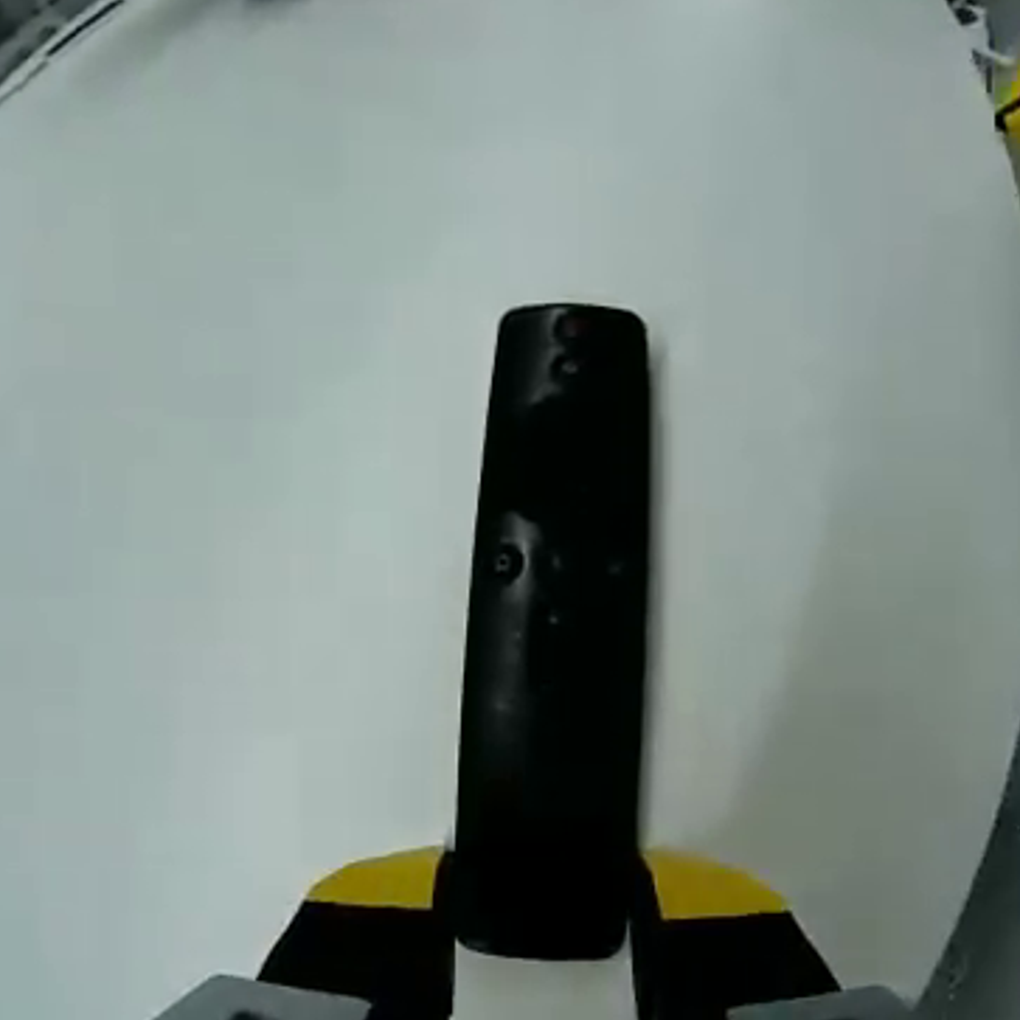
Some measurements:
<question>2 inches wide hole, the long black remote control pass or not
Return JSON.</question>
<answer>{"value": true}</answer>
